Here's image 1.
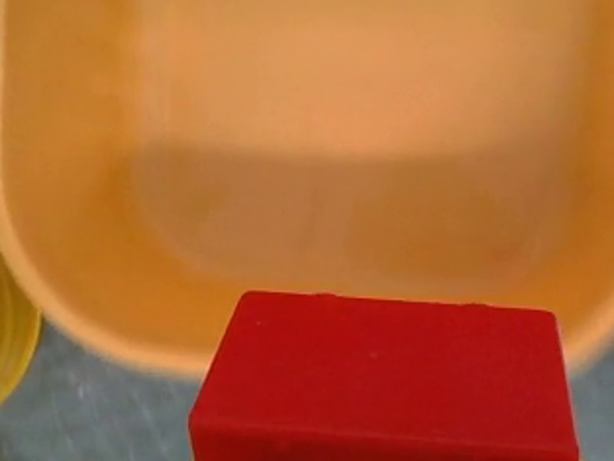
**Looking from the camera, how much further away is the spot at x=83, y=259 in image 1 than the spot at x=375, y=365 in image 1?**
Around 14.0cm.

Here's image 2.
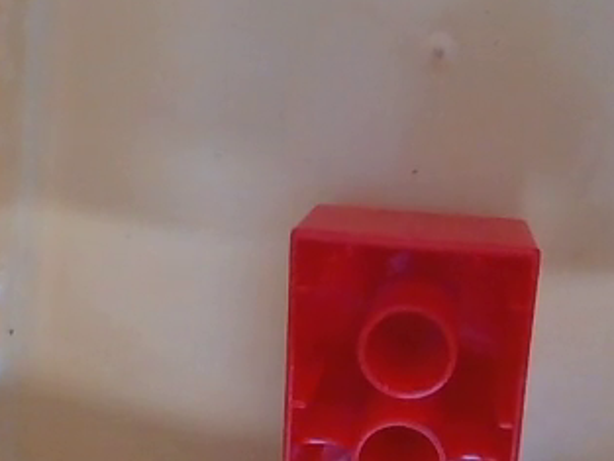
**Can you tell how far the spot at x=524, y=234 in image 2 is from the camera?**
Around 10.5cm.

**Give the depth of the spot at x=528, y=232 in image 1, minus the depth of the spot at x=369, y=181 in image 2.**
11.3cm.

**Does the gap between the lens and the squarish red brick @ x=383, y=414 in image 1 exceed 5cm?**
Yes.

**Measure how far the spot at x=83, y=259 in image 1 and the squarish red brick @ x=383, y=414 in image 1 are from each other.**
Around 16.0cm.

